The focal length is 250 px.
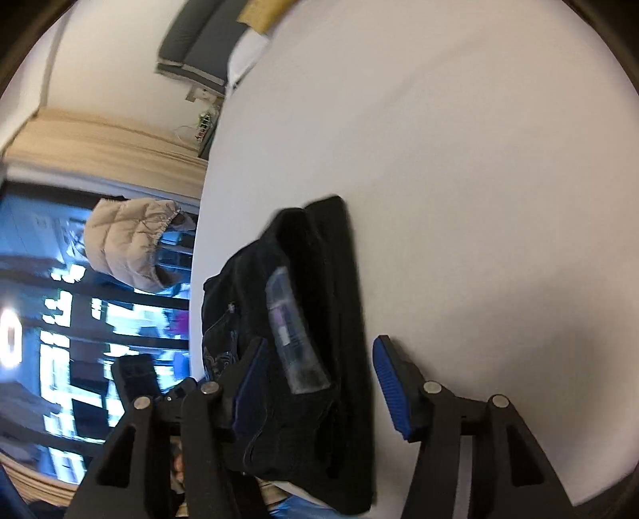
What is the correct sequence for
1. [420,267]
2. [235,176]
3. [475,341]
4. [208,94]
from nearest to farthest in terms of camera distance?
[475,341] < [420,267] < [235,176] < [208,94]

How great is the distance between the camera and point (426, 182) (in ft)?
0.45

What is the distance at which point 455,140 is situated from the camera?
0.405 ft

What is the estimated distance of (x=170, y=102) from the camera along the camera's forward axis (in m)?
1.32

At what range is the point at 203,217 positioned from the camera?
610 mm

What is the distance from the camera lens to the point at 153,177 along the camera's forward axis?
1.31 m

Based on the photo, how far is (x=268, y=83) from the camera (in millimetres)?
479

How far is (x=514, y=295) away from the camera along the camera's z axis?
91 millimetres

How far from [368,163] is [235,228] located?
265 millimetres

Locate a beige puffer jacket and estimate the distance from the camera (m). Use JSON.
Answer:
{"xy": [131, 244], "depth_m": 0.949}

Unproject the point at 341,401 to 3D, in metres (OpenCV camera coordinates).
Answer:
(0.010, 0.076, 0.136)

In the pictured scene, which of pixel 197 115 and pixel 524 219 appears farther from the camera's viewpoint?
pixel 197 115

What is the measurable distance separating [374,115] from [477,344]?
0.640 ft

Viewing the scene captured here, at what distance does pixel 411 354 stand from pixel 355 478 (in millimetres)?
93

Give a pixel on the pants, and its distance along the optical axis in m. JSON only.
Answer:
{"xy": [331, 279], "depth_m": 0.162}

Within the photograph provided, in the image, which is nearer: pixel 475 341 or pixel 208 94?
pixel 475 341

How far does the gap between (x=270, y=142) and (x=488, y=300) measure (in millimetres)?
368

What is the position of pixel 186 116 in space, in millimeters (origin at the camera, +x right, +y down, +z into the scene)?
(-1122, -1295, 1482)

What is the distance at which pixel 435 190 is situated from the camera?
133 mm
